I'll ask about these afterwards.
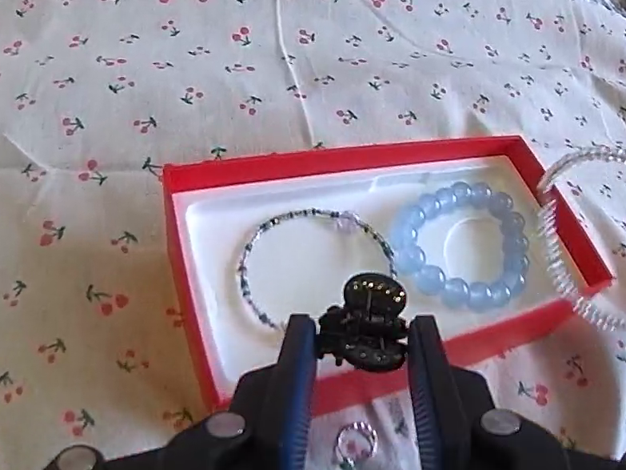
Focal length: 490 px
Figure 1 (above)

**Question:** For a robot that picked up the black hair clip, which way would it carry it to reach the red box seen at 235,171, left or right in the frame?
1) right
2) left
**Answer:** 2

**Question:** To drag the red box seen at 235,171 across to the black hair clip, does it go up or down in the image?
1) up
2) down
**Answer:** 2

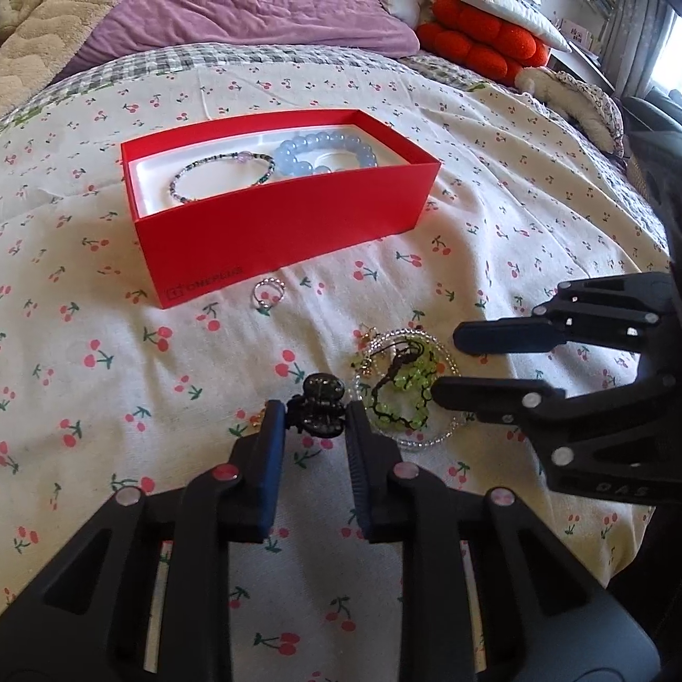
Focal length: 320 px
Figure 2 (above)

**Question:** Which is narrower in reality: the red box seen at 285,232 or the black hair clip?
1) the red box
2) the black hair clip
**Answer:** 2

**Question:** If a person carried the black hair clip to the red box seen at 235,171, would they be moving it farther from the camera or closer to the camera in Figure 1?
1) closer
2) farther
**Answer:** 2

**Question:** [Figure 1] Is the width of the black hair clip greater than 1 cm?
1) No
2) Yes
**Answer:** 2

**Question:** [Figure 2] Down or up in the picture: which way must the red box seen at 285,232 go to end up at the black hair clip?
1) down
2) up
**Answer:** 1

